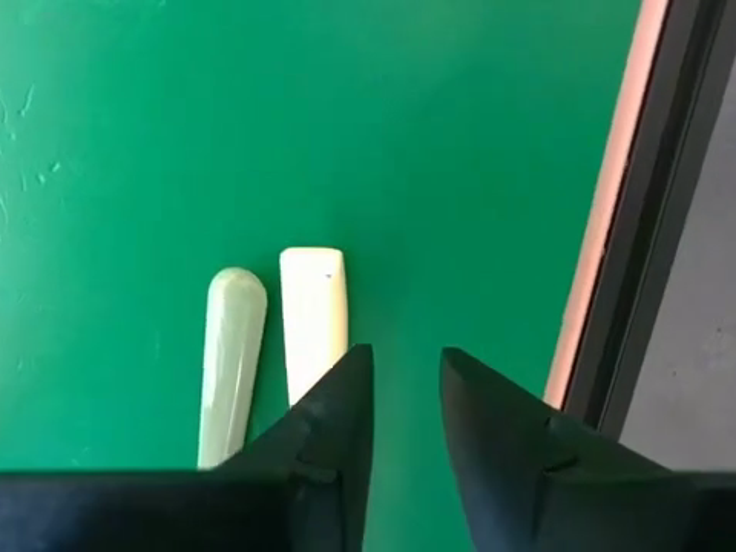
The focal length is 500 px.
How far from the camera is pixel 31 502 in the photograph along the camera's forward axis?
3.5 centimetres

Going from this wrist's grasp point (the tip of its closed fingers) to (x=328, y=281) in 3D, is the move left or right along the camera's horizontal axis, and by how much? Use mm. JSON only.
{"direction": "left", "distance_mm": 20}

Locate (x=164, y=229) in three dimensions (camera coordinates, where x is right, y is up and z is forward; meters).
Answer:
(-0.065, 0.015, 0.158)

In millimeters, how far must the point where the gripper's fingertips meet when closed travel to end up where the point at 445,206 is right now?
56

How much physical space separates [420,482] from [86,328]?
0.421 feet

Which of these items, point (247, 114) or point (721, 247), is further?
point (721, 247)

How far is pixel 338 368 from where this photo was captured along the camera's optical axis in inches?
3.62

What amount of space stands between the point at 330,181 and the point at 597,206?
0.251 feet

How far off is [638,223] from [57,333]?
193 mm

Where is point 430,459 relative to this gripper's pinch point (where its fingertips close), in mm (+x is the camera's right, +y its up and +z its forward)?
(12, -42, 59)

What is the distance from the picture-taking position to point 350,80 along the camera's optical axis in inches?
5.51

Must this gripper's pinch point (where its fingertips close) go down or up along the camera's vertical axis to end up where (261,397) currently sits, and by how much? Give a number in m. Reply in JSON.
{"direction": "down", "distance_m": 0.022}

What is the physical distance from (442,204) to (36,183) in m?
0.131

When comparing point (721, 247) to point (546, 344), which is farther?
point (721, 247)

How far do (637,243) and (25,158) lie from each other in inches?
7.50

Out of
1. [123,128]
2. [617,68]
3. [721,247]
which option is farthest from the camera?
[721,247]

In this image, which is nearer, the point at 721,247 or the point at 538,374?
the point at 538,374

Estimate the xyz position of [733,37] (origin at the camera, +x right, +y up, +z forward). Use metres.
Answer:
(0.094, 0.061, 0.127)

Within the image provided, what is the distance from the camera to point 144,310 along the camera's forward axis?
167mm

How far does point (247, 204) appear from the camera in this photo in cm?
15.3

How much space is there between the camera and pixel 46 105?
153mm

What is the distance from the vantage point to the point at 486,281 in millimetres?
150

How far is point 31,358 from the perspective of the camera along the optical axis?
17.7cm

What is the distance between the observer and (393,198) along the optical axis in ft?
0.482

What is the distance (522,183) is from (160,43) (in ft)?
0.368

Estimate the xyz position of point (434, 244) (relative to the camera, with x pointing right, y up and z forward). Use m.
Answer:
(0.020, 0.009, 0.149)

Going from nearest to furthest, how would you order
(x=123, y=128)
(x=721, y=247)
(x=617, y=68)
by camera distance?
(x=617, y=68)
(x=123, y=128)
(x=721, y=247)
